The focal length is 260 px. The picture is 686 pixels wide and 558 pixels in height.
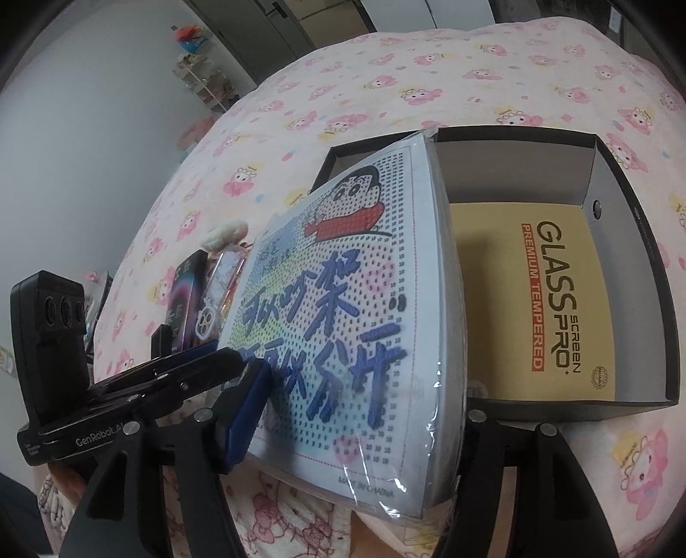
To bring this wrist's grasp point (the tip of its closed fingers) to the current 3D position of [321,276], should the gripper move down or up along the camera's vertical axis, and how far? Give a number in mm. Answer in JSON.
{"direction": "up", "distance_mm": 45}

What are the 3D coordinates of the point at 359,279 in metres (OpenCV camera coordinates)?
(0.008, -0.006, 0.104)

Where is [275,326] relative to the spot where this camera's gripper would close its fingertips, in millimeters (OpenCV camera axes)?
(-35, -19, 8)

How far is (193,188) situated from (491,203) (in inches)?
28.77

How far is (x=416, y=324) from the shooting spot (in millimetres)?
78

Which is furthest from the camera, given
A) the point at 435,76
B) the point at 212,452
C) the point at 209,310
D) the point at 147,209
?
the point at 147,209

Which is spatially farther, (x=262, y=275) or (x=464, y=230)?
(x=464, y=230)

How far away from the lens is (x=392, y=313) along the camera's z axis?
0.283 feet

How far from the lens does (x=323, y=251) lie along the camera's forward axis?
0.431 feet

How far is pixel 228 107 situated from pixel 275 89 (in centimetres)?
168.8

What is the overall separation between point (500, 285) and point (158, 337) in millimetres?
504

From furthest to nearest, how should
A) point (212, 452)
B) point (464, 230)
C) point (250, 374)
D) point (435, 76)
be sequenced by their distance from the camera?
point (435, 76)
point (464, 230)
point (250, 374)
point (212, 452)

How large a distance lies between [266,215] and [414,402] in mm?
415

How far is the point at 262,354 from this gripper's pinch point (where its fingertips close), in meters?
0.043

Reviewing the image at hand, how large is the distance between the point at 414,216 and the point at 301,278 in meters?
0.066

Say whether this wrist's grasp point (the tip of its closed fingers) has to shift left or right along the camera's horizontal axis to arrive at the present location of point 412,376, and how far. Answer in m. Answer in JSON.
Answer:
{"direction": "right", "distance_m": 0.020}

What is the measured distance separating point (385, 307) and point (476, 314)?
0.144 m

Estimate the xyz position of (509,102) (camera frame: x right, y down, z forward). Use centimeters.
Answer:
(29.9, -33.6, 30.1)

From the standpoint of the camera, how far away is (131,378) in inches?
5.69

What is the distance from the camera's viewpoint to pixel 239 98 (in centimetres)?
186.9

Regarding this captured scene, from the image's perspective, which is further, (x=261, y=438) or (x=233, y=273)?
(x=233, y=273)

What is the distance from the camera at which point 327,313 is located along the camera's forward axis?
4.32 inches

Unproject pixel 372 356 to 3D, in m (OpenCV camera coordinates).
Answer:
(0.011, 0.020, 0.085)

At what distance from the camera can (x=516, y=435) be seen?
6.2cm

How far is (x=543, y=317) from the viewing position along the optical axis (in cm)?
16.8

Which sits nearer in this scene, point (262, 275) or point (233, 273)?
point (262, 275)

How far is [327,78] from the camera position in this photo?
62.2cm
